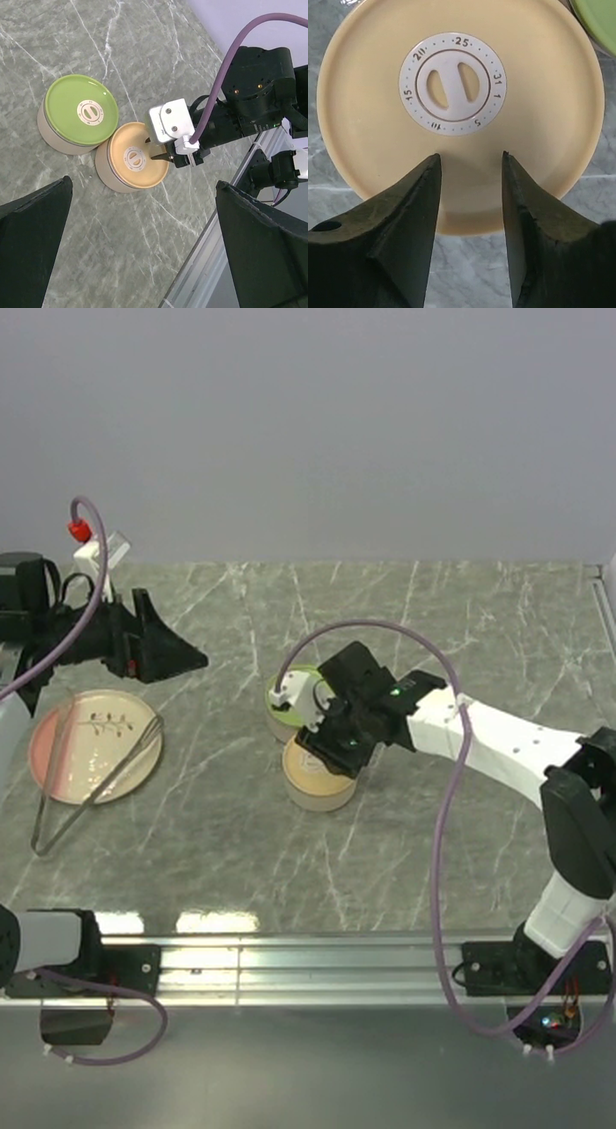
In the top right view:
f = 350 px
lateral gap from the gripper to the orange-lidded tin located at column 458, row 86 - left by 0.4 cm
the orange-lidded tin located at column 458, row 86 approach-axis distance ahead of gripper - 1.6 cm
